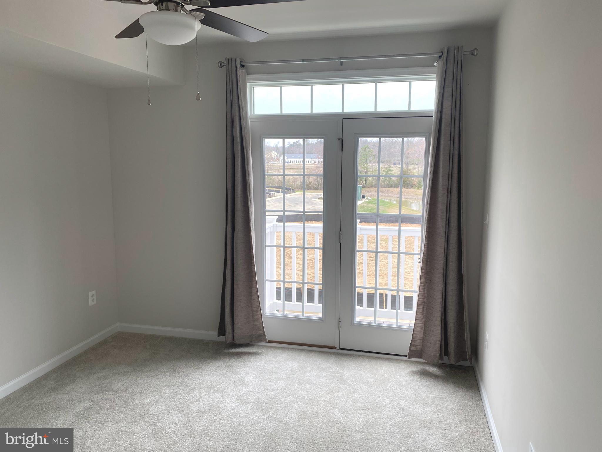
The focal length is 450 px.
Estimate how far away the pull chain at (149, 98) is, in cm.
215.6
